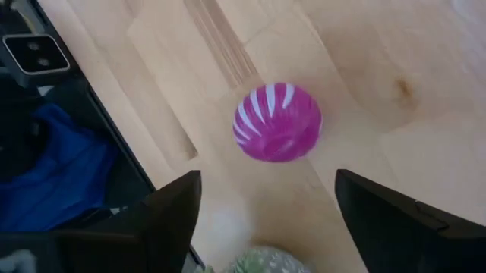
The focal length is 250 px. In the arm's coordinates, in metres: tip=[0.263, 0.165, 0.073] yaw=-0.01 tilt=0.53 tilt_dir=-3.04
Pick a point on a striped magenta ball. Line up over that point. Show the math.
Striped magenta ball: pixel (276, 123)
Spot straight below the gripper: (295, 148)
Error right in the picture ≈ -0.011 m
Error up in the picture ≈ 0.015 m
Picture right, in the arm's axes = (cos(yaw), sin(yaw)) = (cos(-0.01), sin(-0.01)) = (1.000, -0.010)
Picture up, in the arm's axes = (-sin(yaw), cos(yaw)) = (0.010, 1.000)
Move = error right × picture right + error up × picture up = -0.011 × (1.000, -0.010) + 0.015 × (0.010, 1.000) = (-0.011, 0.015) m
Goal = tip + move = (0.263, 0.165) + (-0.011, 0.015) = (0.252, 0.180) m
Distance to move = √((-0.011)² + 0.015²) = 0.019 m
Lined up before the move (within 0.02 m)? 0.019 < 0.02, so yes
